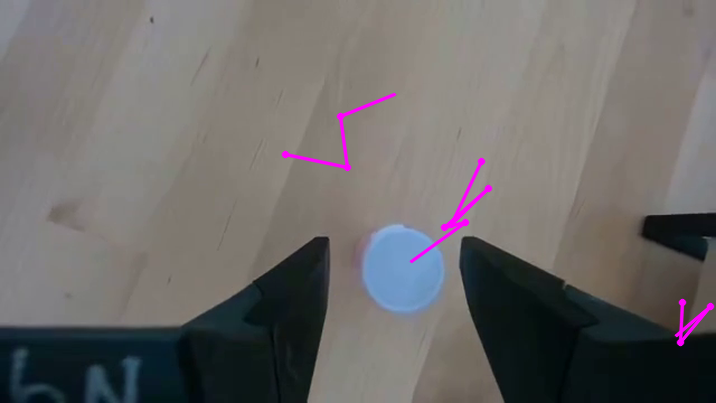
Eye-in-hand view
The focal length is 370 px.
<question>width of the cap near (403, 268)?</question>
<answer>1.1 inches</answer>
